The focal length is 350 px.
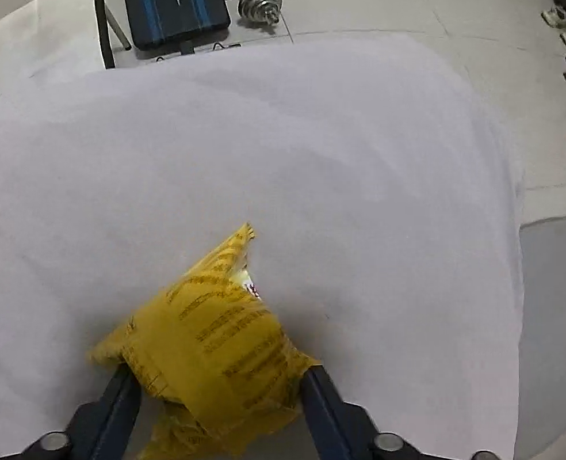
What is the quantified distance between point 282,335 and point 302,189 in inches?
2.54

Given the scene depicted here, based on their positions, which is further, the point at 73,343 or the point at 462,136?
the point at 462,136

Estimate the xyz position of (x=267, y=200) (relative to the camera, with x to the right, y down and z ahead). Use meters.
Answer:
(-0.006, -0.012, 0.142)

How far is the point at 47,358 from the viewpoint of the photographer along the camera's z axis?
125 mm

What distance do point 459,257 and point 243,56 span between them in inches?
5.24

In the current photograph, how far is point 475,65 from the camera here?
1021 millimetres

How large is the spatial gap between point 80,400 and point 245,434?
0.266ft

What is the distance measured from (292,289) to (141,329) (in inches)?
2.46

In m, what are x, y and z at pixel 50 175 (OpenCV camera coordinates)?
(-0.103, -0.029, 0.135)

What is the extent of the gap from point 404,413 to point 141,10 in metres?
1.099

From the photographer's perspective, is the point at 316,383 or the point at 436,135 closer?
the point at 316,383

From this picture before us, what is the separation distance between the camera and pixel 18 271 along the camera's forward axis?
0.128 meters

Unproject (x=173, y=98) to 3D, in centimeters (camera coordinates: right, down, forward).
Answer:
(-4.6, -6.0, 14.5)

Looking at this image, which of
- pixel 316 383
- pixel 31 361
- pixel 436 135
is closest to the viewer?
pixel 316 383

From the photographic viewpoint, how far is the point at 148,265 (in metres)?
0.134

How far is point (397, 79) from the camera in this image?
0.528 ft

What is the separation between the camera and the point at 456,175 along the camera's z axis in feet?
0.507

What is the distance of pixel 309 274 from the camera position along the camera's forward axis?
140 mm

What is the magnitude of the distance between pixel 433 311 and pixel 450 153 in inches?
2.92

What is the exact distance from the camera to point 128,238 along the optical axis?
0.443ft

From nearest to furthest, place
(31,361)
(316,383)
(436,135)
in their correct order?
(316,383)
(31,361)
(436,135)

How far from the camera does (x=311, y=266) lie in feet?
0.460
